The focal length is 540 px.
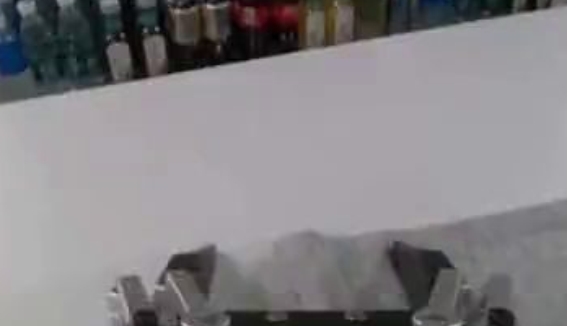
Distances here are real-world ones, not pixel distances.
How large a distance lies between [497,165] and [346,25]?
1.001 metres

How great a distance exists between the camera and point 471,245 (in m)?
0.237

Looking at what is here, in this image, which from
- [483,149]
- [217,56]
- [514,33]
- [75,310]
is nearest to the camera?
[75,310]

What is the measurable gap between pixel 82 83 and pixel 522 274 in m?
1.060

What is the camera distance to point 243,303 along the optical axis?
0.215 metres

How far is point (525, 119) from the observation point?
313 millimetres

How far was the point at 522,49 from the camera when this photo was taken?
0.383 m

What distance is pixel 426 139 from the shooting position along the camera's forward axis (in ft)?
0.986

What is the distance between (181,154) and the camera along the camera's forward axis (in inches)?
11.51

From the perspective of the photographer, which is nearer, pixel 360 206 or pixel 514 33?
pixel 360 206

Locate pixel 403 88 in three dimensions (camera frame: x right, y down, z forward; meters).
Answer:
(0.076, -0.048, 0.344)

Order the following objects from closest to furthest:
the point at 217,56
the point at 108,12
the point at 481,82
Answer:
1. the point at 481,82
2. the point at 108,12
3. the point at 217,56

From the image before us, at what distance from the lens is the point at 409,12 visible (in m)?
1.144

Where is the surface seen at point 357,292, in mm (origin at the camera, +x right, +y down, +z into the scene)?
(29, 51, 217)

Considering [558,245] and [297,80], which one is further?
[297,80]

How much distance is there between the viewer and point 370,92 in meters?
0.340

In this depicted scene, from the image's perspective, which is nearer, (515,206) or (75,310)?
(75,310)

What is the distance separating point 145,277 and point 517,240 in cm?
16.1

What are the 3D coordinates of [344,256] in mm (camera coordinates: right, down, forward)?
(26, 40, 233)

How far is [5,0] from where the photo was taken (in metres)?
1.078

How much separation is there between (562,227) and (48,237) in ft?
0.765

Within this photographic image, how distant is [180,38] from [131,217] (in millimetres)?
931

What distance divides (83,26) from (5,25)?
0.472 feet
